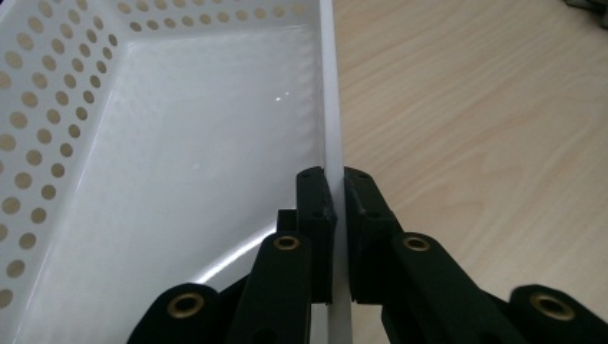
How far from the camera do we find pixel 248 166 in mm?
191

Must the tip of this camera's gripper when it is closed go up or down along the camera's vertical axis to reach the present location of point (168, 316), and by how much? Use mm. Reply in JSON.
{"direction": "down", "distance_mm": 17}

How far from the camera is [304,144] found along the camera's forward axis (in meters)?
0.198

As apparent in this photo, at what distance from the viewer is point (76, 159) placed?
195 mm

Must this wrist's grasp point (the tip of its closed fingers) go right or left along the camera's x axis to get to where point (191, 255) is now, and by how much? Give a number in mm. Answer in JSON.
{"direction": "left", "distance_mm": 70}

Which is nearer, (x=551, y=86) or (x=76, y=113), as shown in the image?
(x=76, y=113)

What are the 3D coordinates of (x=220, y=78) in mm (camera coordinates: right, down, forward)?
(-61, -69, 227)

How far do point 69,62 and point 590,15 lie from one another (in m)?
0.417

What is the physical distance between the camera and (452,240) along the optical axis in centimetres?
18.1

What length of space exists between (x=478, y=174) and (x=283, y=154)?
127 millimetres

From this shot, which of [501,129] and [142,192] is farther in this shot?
[501,129]

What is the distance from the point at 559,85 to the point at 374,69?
0.142 meters

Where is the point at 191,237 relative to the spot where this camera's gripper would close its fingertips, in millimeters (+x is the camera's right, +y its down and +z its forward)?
(-72, 29, 60)

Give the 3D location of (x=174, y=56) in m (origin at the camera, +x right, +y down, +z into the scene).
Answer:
(-0.101, -0.090, 0.240)

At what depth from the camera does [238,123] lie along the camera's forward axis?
0.207m

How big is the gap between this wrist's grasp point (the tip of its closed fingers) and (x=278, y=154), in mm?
87

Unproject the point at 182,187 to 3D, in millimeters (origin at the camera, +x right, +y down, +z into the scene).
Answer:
(-74, 9, 189)

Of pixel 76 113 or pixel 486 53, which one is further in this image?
pixel 486 53

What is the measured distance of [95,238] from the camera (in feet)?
0.590

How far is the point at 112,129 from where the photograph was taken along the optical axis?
0.694 feet

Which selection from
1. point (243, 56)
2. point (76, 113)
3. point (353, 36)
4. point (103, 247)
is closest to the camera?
point (103, 247)

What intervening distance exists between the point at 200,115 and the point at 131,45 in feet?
0.322

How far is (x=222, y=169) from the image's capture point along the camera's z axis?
0.191 meters

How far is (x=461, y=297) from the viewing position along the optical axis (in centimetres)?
5.4

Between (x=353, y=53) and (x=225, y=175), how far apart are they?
0.473 ft

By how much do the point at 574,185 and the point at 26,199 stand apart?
0.325m

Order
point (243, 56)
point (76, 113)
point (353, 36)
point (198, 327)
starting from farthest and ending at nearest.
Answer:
point (353, 36) > point (243, 56) > point (76, 113) > point (198, 327)
